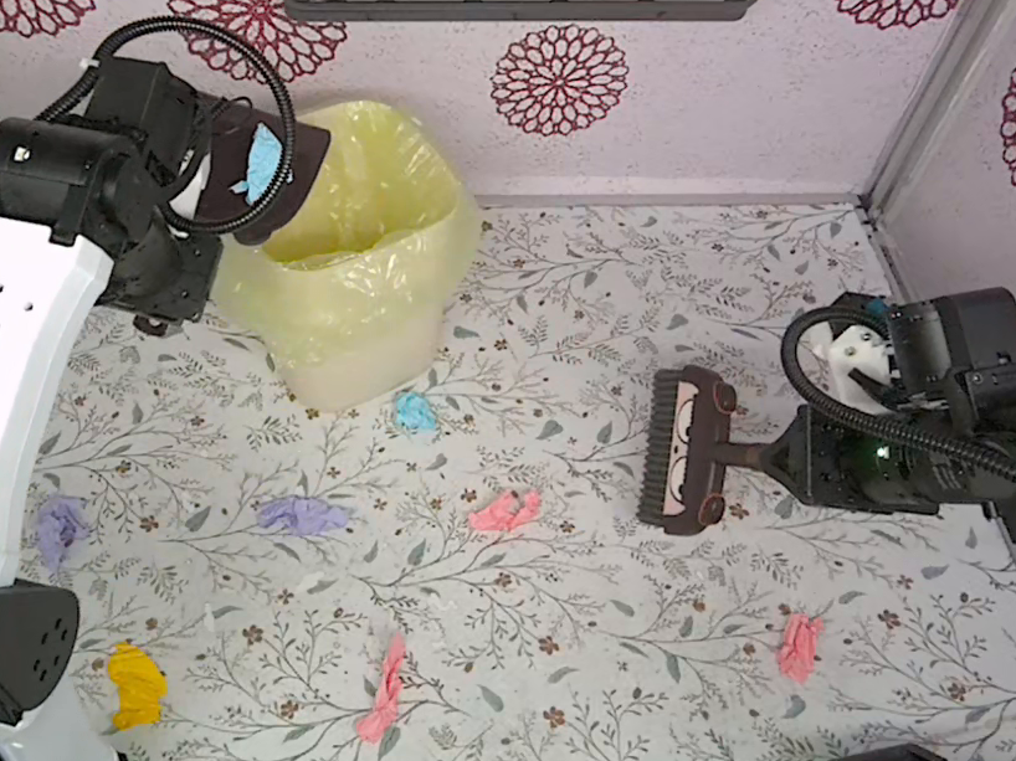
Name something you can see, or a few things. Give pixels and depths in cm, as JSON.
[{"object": "bin with yellow-green bag", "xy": [357, 289], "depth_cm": 81.2}, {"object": "yellow paper scrap", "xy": [142, 687], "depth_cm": 83.4}, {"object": "pink paper scrap", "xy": [800, 634], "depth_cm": 86.4}, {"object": "pink paper scrap long", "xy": [374, 728], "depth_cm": 81.4}, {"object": "pink paper scrap", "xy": [512, 510], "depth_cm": 94.6}]
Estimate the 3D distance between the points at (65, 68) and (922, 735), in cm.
113.0
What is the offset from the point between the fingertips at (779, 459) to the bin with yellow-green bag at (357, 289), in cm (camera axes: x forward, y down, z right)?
10.1, -13.1, -33.0
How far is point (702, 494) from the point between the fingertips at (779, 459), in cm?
10.0
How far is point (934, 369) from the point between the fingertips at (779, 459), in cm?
19.9
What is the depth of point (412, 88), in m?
1.150
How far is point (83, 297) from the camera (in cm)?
49.3
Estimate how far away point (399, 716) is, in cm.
83.0
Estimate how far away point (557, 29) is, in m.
1.094
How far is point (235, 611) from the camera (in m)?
0.897
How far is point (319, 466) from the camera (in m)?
0.994
